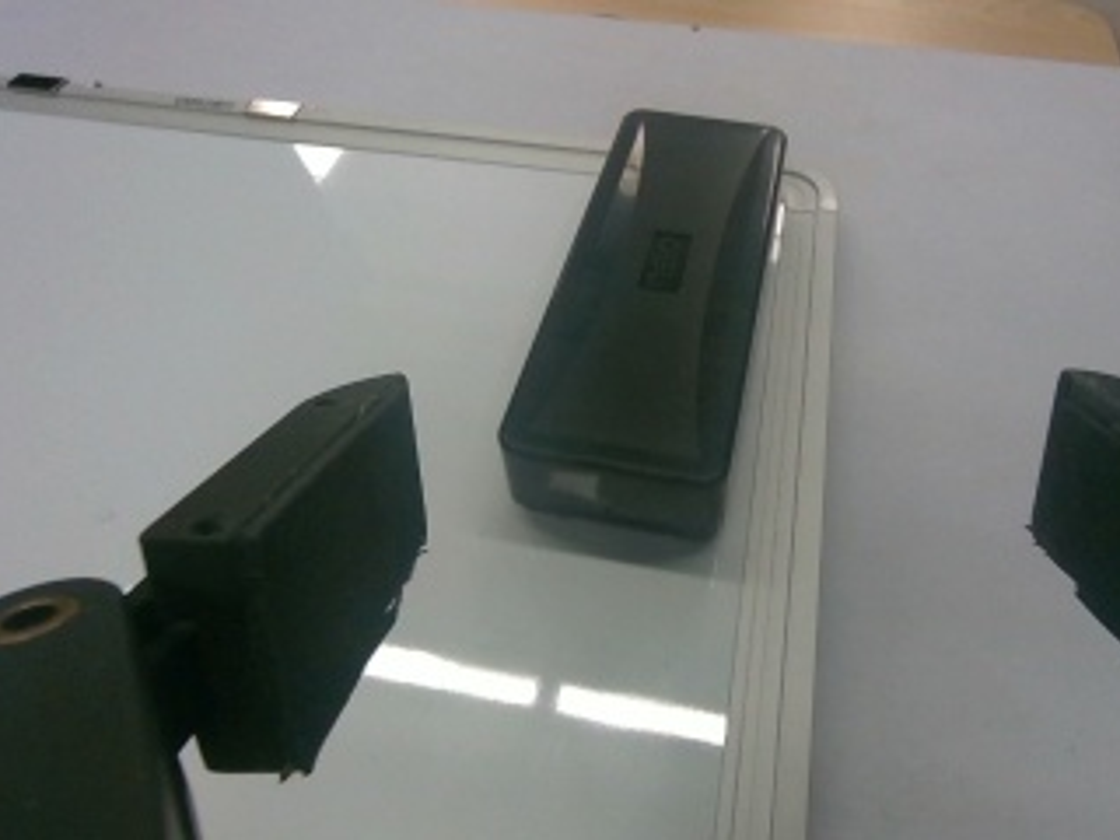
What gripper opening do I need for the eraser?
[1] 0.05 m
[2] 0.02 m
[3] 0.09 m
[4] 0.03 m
[1] 0.05 m
